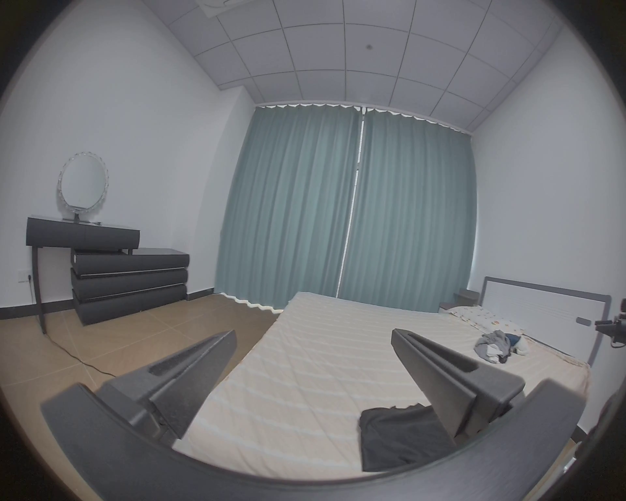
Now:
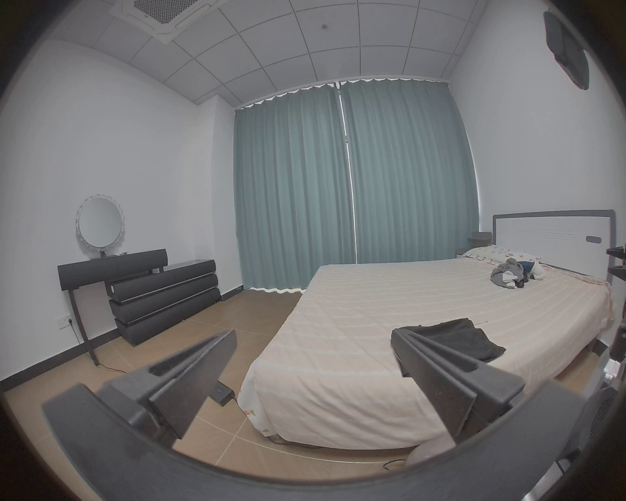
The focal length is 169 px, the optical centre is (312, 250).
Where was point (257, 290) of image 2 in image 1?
[227, 297]
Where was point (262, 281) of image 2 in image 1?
[235, 290]
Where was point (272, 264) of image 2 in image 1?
[249, 274]
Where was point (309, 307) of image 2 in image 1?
[272, 350]
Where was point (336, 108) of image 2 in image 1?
[356, 132]
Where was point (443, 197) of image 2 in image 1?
[439, 248]
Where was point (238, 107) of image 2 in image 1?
[259, 104]
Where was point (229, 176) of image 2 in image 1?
[229, 172]
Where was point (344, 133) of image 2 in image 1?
[357, 160]
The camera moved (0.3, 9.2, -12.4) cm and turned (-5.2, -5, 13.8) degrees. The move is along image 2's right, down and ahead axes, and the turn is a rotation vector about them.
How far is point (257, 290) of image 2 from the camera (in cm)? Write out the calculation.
In image 1: (227, 297)
Lens distortion: too large to triangulate
Depth ≈ 242.4 cm
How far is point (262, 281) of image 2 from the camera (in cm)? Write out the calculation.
In image 1: (235, 290)
Lens distortion: small
Corrected for the turn = (235, 290) rotated by (5.2, 5, -13.8) degrees = (263, 288)
Shift in y = 288 - 281 = 7 px, too small to triangulate
Depth ≈ 237.8 cm
